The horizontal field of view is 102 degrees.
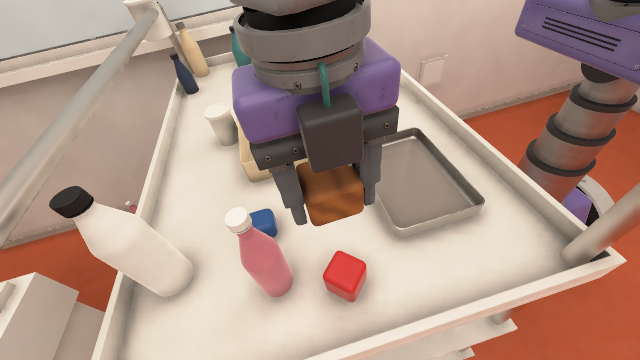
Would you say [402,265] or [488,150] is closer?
[402,265]

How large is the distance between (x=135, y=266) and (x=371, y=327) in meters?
0.32

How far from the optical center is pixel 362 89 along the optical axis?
0.14 meters

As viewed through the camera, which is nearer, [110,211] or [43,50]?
[110,211]

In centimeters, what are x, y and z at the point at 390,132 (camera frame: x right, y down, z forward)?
(4.7, -3.1, 17.2)

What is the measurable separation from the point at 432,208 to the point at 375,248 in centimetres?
12.7

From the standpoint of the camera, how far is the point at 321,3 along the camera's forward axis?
105 millimetres

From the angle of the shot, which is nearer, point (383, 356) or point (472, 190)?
point (472, 190)

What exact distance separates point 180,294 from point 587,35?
84.9cm

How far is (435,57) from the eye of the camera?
1.46 metres

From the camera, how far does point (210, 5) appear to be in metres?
0.99

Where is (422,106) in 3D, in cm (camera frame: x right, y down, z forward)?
(26.5, -19.0, 67.3)

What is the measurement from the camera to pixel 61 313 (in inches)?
33.43

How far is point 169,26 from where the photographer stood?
0.87m

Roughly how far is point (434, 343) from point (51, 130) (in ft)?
2.55

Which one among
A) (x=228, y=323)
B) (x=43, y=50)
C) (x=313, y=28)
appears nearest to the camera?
(x=313, y=28)

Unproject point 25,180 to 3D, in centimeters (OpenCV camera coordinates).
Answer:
(-31.8, 0.1, 28.1)

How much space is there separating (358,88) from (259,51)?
5.5cm

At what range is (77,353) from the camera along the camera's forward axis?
0.88 metres

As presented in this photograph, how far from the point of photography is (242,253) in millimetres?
314

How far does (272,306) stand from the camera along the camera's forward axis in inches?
15.20

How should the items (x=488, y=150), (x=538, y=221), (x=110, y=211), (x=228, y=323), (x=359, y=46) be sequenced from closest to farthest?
(x=359, y=46) < (x=110, y=211) < (x=228, y=323) < (x=538, y=221) < (x=488, y=150)

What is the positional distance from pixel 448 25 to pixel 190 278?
160.1cm
